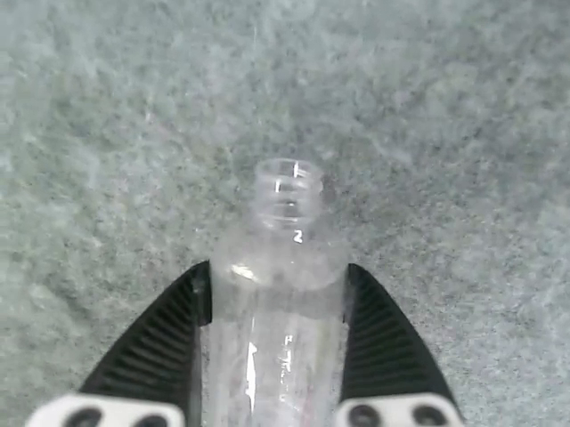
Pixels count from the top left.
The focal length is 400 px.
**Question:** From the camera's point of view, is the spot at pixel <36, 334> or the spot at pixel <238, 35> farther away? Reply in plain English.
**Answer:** The spot at pixel <36, 334> is more distant.

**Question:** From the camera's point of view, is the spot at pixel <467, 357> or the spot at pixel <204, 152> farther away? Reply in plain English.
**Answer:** The spot at pixel <467, 357> is more distant.

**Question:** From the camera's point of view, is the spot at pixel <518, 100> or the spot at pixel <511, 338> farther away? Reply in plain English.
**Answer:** The spot at pixel <511, 338> is more distant.

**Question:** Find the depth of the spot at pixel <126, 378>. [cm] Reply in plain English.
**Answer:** I'd estimate 8.4 centimeters.

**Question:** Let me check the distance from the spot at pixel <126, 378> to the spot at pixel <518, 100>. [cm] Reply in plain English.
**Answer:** About 12.7 centimeters apart.

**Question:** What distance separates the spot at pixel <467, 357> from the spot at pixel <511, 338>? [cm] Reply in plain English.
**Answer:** My estimate is 1.8 centimeters.

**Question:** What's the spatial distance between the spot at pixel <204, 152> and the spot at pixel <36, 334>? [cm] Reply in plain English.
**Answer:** My estimate is 10.8 centimeters.

